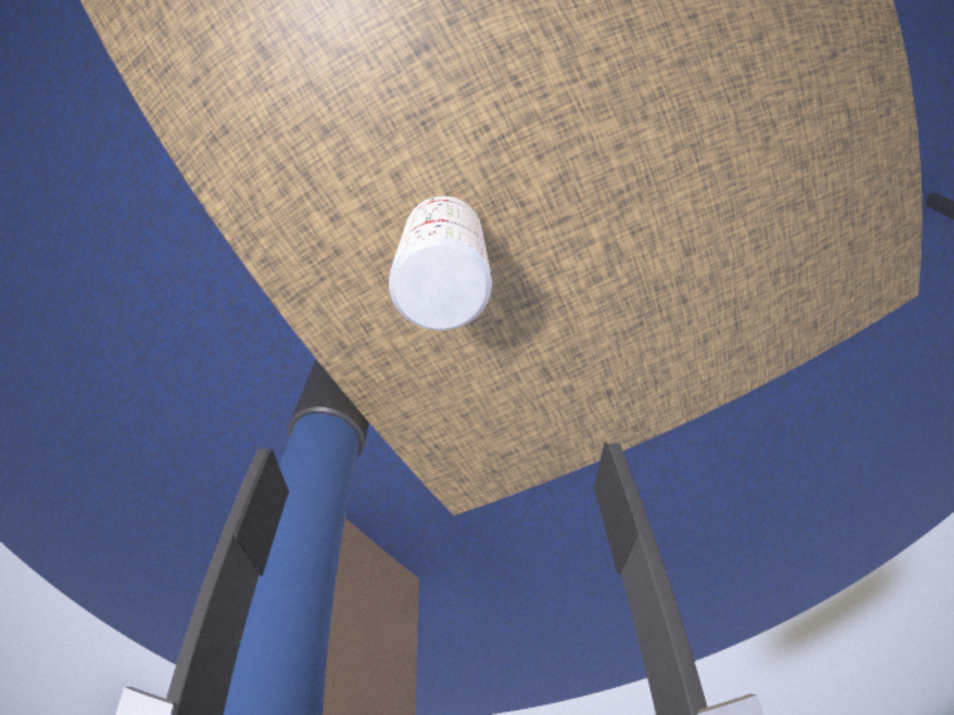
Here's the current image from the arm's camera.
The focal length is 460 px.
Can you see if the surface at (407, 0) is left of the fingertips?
Yep.

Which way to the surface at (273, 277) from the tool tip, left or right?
Going by the photo, left.

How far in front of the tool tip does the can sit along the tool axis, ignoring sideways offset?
Roughly 0.169 m.

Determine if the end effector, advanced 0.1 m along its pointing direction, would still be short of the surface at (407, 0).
Yep.

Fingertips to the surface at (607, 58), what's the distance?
Around 0.349 m to the surface at (607, 58).

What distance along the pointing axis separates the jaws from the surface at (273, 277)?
It's 0.289 m.

